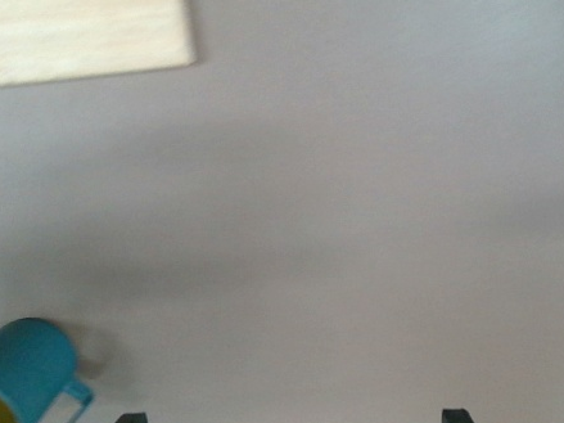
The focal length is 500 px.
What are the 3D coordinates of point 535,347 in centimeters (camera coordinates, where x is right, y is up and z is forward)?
(23.3, -12.6, 43.2)

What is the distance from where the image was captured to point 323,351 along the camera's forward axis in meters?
0.452

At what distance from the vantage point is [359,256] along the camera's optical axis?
0.425 meters

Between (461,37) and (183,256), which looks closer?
(461,37)

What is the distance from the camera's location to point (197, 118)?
1.336 feet

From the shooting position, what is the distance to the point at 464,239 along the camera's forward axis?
1.350 ft

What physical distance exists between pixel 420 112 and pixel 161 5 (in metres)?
0.210

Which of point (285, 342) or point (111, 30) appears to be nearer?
point (111, 30)

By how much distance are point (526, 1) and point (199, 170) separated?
0.283 metres

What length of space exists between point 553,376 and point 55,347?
453 mm

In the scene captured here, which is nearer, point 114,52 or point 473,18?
point 473,18

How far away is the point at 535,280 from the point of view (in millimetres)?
415

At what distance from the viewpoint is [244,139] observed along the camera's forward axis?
1.338 feet

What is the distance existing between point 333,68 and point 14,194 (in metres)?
0.284

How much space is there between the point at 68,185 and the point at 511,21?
37.6 centimetres

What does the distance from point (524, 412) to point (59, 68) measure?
19.91 inches

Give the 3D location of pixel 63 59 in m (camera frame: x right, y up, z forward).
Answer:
(-0.164, 0.114, 0.397)

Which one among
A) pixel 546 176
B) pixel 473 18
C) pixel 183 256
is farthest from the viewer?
pixel 183 256

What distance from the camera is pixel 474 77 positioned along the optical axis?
37.7cm

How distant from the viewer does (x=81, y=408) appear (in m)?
0.474

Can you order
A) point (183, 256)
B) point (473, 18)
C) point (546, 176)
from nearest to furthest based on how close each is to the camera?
point (473, 18)
point (546, 176)
point (183, 256)

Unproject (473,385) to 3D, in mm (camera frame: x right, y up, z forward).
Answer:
(181, -164, 447)

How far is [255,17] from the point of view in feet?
1.256
